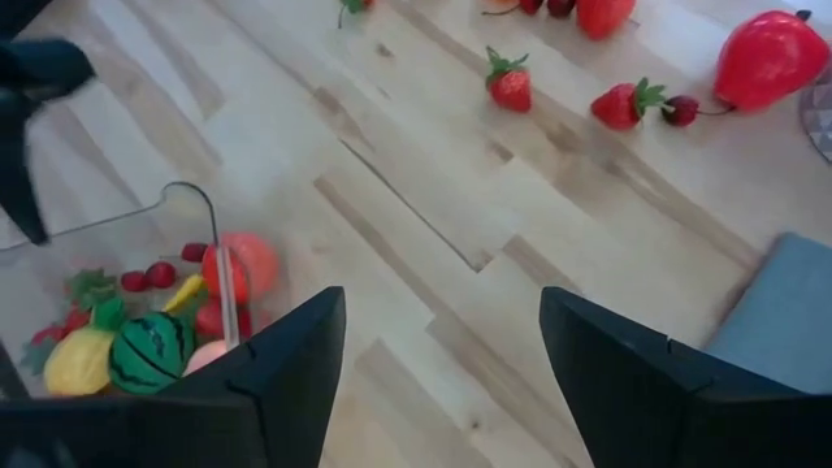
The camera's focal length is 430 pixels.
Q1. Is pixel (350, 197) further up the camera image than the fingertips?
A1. Yep.

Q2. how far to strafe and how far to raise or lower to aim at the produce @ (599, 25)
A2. Needs 13.2 centimeters right and 9.0 centimeters up to point at the produce @ (599, 25).

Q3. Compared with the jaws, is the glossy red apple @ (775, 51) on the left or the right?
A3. Right, I think.

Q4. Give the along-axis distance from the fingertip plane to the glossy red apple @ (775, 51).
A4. Estimated 19.3 centimeters.

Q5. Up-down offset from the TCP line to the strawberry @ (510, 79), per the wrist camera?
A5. Looks like 5.1 centimeters up.

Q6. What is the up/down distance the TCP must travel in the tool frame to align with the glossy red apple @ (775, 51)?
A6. 6.9 centimeters up in the tool frame.

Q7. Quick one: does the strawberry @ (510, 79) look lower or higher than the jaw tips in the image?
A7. The strawberry @ (510, 79) is higher in the image.

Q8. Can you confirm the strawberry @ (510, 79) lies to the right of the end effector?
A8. yep

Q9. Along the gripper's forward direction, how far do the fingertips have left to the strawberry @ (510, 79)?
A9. Still 24.2 centimeters.

